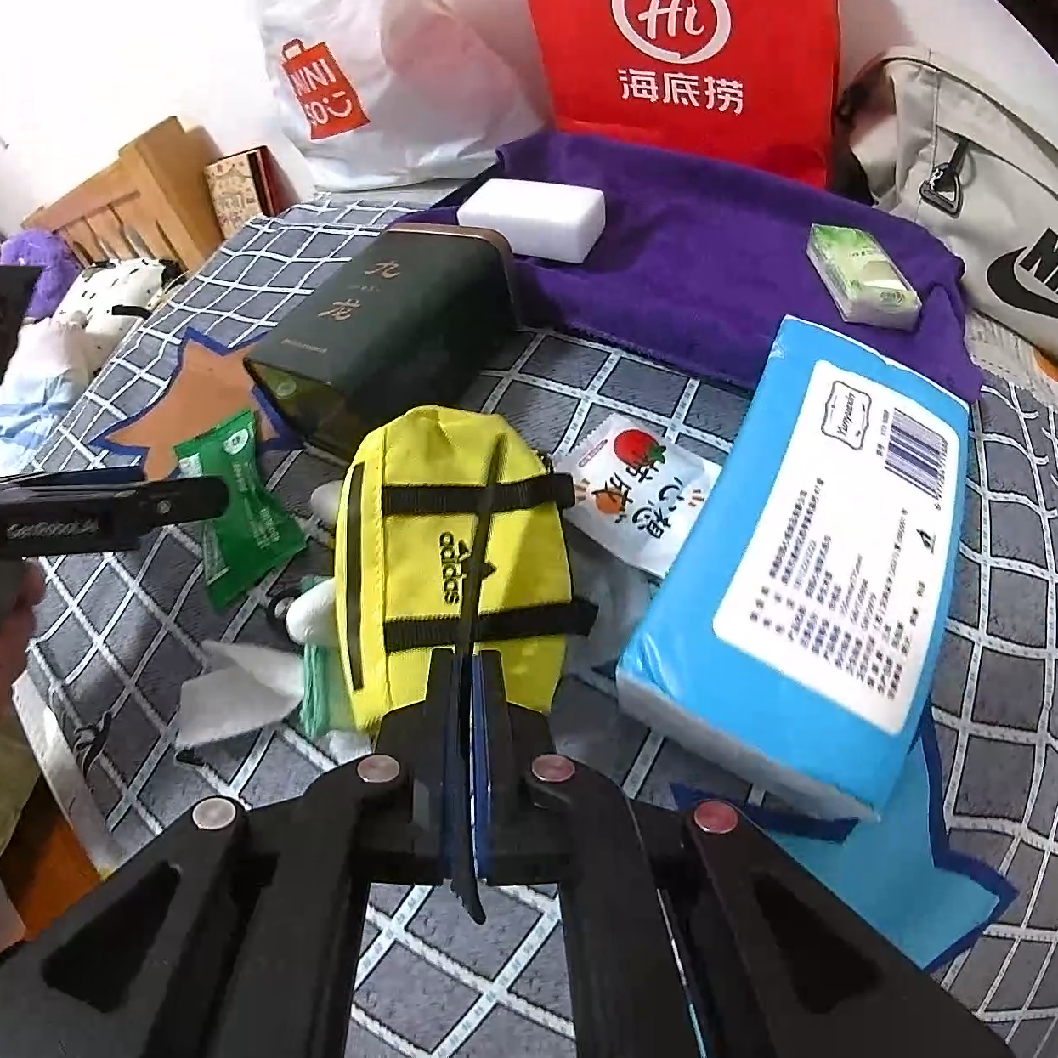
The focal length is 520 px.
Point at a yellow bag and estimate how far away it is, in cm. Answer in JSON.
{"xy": [418, 472], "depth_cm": 17.0}
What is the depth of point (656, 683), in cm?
12.0
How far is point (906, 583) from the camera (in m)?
0.11
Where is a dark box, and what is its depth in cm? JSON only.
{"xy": [399, 330], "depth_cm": 20.3}
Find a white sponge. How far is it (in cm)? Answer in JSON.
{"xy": [545, 219], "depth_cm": 26.1}
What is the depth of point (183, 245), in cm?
78.8
